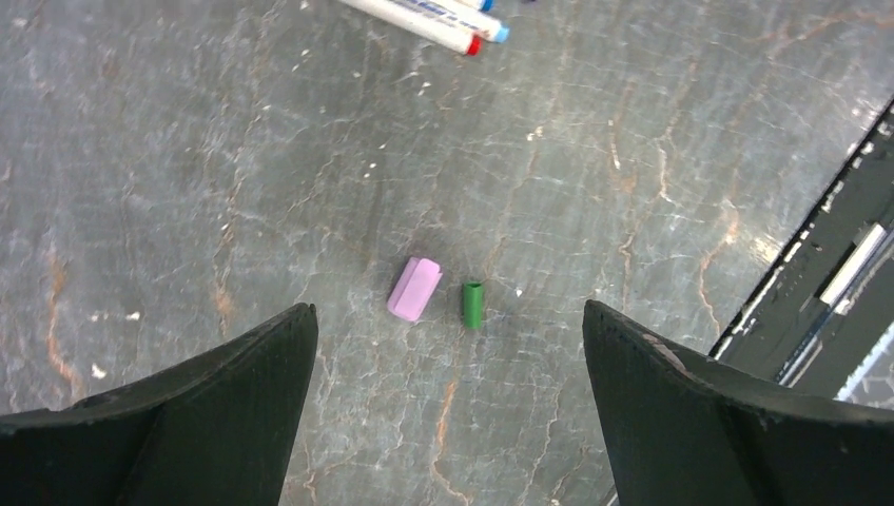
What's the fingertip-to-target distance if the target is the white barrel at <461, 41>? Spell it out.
One hundred ninety millimetres

